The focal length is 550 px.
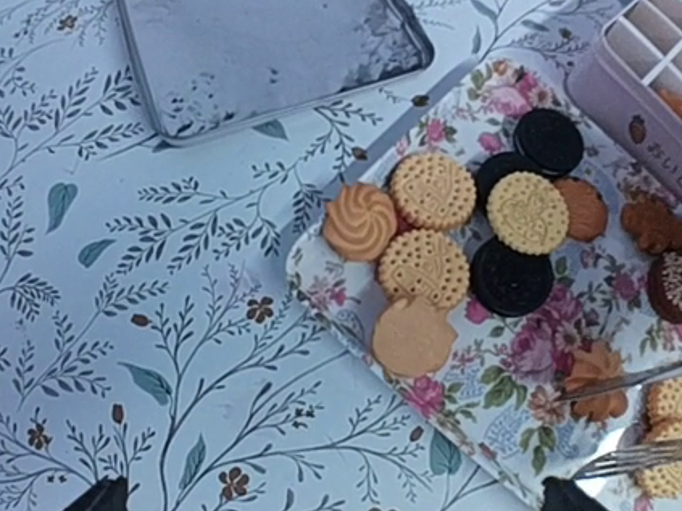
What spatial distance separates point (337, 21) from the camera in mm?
346

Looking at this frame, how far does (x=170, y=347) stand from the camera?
0.889 ft

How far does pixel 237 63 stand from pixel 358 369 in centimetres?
19.9

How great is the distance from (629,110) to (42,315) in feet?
1.22

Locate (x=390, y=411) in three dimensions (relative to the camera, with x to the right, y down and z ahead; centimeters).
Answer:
(2.5, 8.0, 27.2)

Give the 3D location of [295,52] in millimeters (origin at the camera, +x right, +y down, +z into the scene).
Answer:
(-29, -129, 334)

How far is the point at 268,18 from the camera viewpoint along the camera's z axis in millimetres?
341

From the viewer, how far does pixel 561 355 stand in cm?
28.5

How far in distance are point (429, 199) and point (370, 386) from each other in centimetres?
10.4

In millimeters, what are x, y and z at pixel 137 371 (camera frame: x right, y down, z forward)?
(-104, 60, 265)

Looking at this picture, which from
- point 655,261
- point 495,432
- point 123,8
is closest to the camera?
point 495,432

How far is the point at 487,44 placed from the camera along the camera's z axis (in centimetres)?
35.6

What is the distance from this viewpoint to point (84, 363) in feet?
0.86

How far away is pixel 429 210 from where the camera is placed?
0.959 ft

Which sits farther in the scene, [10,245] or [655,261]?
[655,261]

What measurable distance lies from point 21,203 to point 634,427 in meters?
0.38

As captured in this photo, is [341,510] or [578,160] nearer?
[341,510]

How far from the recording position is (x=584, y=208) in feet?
1.01

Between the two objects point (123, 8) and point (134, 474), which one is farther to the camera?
point (123, 8)

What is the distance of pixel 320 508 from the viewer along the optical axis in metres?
0.25

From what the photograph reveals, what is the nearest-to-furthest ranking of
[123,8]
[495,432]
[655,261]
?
[495,432], [655,261], [123,8]

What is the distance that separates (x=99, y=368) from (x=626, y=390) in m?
0.29

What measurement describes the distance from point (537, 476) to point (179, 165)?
263 mm
